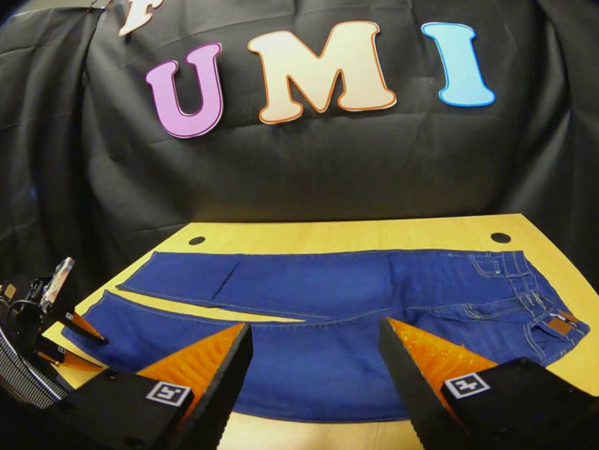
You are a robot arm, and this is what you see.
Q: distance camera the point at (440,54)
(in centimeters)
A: 47.5
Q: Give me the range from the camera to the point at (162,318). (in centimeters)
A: 38.7
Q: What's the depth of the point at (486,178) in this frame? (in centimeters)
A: 60.2
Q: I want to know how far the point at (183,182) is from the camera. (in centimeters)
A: 75.8
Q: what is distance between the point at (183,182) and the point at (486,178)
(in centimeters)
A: 92.8
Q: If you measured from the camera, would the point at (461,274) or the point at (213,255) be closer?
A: point at (461,274)
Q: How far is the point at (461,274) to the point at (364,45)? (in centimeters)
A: 66.2
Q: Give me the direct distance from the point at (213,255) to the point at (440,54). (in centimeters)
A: 85.3
